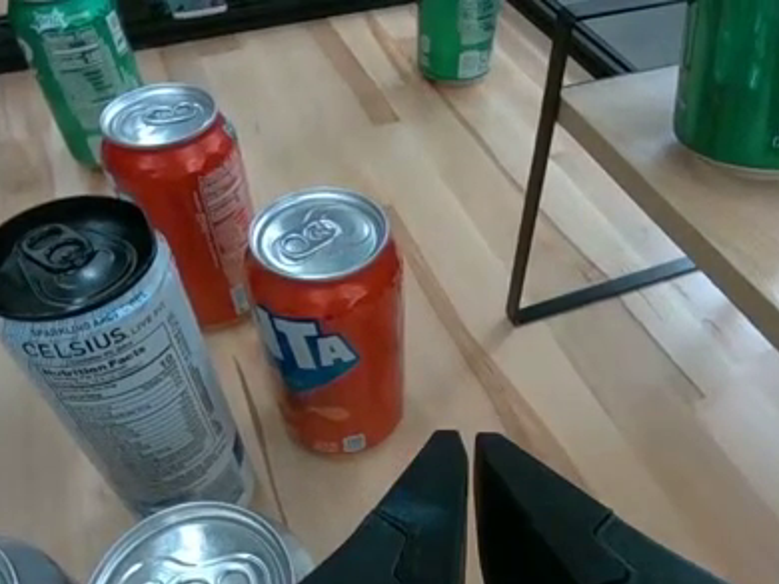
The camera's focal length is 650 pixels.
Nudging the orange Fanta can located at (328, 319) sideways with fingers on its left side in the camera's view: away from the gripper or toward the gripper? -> toward the gripper
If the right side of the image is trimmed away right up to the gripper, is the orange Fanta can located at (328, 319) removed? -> no
